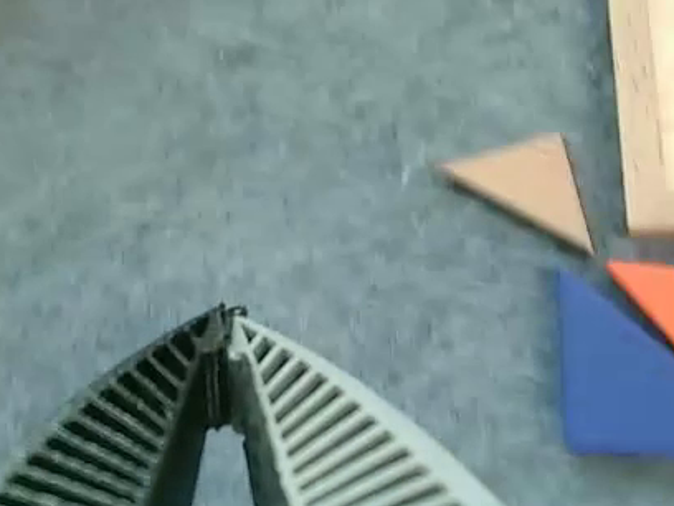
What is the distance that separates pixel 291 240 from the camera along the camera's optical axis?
25.3 centimetres

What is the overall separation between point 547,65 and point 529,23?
0.016 meters

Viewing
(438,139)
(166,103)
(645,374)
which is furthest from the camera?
(166,103)

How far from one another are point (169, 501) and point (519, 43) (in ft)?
0.609

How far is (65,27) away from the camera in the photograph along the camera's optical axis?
33.3cm

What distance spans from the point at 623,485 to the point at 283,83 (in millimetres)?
166

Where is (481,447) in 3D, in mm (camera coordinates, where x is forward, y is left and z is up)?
(213, -39, -53)

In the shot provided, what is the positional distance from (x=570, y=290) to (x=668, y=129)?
5.0 centimetres

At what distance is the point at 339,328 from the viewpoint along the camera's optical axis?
0.782 feet

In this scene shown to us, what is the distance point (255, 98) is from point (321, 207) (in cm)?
5.4

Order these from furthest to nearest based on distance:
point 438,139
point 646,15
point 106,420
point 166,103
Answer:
1. point 166,103
2. point 438,139
3. point 646,15
4. point 106,420

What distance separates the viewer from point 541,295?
8.48 inches

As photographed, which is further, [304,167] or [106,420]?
[304,167]

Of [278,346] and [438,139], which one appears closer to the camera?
[278,346]

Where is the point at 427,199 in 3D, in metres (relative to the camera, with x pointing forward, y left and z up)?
(0.236, -0.028, 0.017)

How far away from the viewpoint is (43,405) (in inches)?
11.12

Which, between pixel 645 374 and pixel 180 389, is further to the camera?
pixel 645 374

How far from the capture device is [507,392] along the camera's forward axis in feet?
0.700

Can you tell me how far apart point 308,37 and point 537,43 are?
0.268ft

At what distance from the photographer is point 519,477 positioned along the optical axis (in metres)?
0.207

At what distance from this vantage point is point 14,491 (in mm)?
83

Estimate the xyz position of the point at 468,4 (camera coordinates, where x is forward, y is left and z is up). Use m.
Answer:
(0.245, -0.043, 0.081)

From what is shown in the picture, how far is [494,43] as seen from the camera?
238 mm
